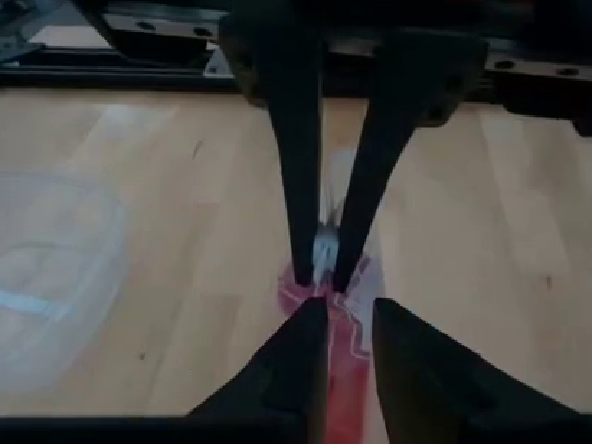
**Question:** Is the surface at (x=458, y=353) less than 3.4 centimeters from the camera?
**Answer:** No.

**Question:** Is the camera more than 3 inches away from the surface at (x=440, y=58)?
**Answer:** Yes.

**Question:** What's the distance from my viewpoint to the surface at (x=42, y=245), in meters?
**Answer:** 0.406 meters.

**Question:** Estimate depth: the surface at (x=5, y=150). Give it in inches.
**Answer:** 20.1 inches.

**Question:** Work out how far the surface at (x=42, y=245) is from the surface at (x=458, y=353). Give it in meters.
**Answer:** 0.412 meters.

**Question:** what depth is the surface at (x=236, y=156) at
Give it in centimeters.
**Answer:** 48.6 centimeters.

